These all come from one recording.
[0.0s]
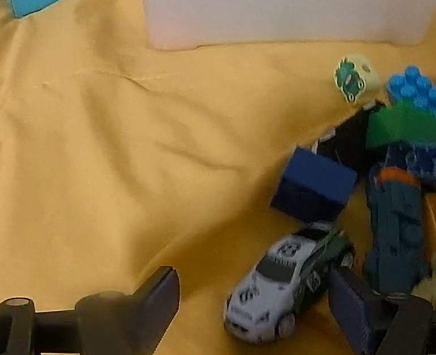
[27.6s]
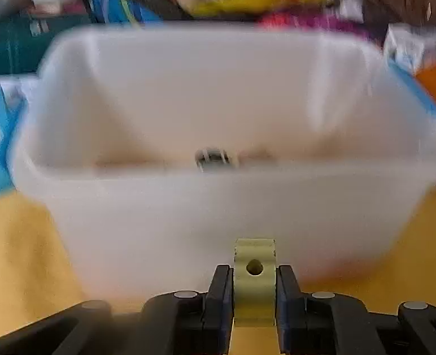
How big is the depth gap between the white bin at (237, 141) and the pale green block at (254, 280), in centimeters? Looks like 27 centimetres.
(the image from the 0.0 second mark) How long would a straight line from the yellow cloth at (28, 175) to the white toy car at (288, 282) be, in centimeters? Somewhere around 15 centimetres.
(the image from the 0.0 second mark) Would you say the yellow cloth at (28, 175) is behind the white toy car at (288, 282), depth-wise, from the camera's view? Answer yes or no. yes
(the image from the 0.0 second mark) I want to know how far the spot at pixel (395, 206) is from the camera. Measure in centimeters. Close to 17 centimetres.
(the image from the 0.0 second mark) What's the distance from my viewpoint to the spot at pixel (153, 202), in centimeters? About 20 centimetres.
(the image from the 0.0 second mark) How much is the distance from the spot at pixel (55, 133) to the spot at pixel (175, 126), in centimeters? ~7 centimetres
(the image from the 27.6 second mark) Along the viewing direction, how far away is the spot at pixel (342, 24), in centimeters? Around 53 centimetres.
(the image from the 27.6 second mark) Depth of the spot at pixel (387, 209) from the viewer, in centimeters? Maybe 26 centimetres.
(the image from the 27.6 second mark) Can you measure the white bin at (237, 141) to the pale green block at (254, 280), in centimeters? They're about 27 centimetres apart.
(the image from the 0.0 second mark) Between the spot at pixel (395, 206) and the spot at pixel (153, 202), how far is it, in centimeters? 11 centimetres
